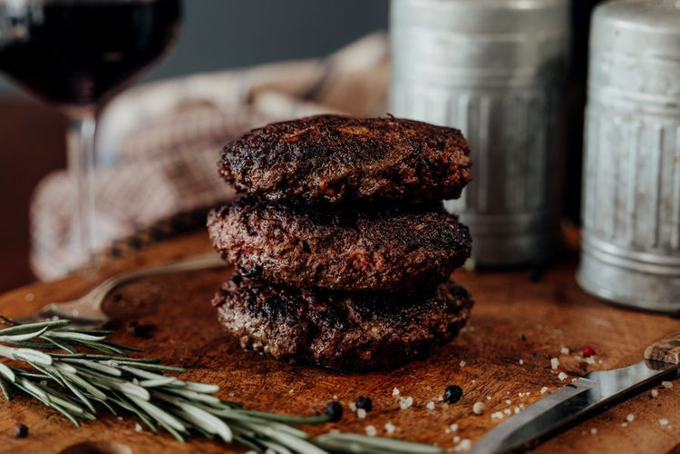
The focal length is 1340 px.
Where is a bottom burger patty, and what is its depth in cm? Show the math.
Location: (340, 322)
Opposite edges: (220, 319), (461, 326)
Apparent size = √((461 - 220)² + (326 - 319)²) = 241 px
True size ≈ 8.6 cm
Distance = focal length · true size / apparent size = 1340 · 8.6 / 241 = 47.8 cm
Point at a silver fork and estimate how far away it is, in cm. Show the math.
Location: (95, 296)
Opposite edges: (17, 321), (217, 254)
Apparent size = √((217 - 17)² + (321 - 254)²) = 211 px
True size ≈ 8.5 cm
Distance = focal length · true size / apparent size = 1340 · 8.5 / 211 = 54.0 cm
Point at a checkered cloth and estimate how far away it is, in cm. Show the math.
Location: (189, 147)
Opposite edges: (31, 237), (384, 38)
Apparent size = √((384 - 31)² + (237 - 38)²) = 405 px
True size ≈ 23.3 cm
Distance = focal length · true size / apparent size = 1340 · 23.3 / 405 = 77.1 cm
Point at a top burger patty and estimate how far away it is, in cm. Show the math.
Location: (348, 161)
Opposite edges: (219, 162), (468, 161)
Apparent size = √((468 - 219)² + (162 - 161)²) = 249 px
True size ≈ 8.7 cm
Distance = focal length · true size / apparent size = 1340 · 8.7 / 249 = 46.8 cm
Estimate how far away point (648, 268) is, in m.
0.540
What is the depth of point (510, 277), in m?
0.588
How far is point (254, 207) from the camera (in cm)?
48.0
